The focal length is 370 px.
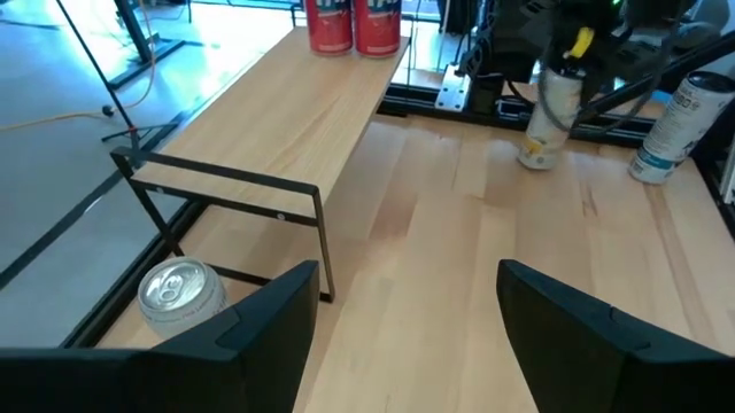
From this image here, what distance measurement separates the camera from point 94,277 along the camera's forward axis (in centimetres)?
144.0

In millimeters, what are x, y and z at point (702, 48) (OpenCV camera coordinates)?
(459, -224, 510)

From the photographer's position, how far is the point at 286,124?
0.423 metres

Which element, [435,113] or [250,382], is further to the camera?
[435,113]

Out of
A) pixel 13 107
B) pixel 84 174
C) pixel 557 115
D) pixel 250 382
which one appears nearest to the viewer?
pixel 250 382

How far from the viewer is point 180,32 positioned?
10.388 ft

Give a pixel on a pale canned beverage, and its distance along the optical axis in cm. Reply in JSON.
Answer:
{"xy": [539, 129], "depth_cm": 54.5}

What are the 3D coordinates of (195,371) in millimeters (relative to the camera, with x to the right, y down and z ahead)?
(-22, 20, 47)

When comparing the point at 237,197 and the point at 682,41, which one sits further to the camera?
the point at 682,41

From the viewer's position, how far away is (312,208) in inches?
13.03

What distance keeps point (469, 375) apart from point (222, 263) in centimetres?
31.9

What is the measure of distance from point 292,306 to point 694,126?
24.32 inches

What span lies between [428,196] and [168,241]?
1.142 feet

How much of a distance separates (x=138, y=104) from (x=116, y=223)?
109.3cm

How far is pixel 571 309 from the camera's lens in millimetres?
72

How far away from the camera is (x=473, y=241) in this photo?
1.607 feet

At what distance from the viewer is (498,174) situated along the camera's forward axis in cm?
58.0

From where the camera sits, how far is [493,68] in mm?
606
